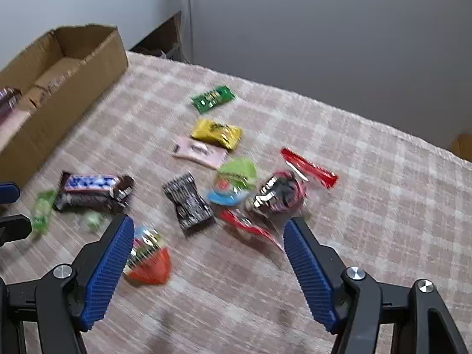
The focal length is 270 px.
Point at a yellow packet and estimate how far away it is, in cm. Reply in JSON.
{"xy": [207, 130], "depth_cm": 25.7}
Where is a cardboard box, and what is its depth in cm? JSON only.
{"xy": [67, 49], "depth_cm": 37.5}
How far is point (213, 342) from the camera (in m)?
0.15
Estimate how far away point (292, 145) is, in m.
0.25
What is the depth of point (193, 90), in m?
0.30
